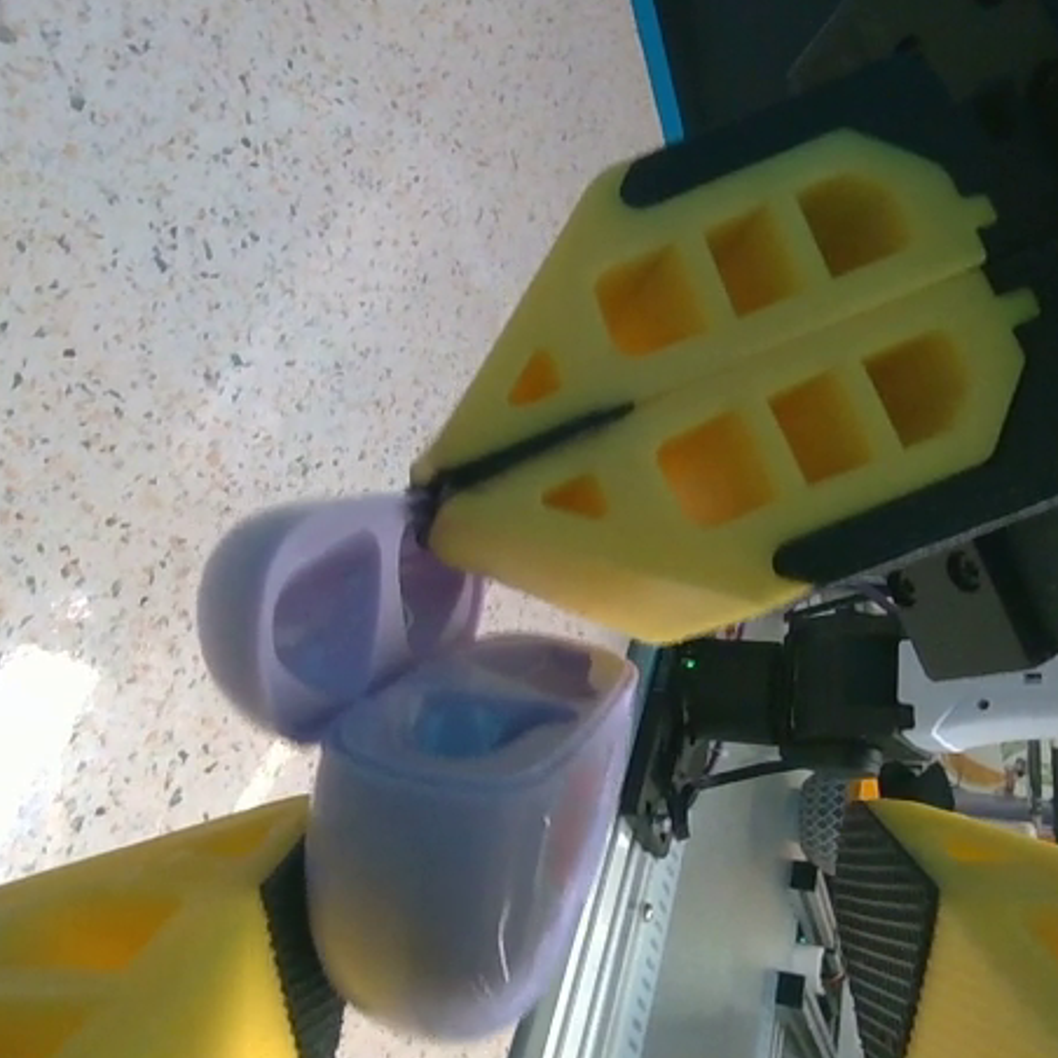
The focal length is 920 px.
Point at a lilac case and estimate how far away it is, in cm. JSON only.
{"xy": [429, 902], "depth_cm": 6.8}
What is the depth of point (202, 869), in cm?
7.4
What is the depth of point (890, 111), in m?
0.098
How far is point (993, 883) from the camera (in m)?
0.069
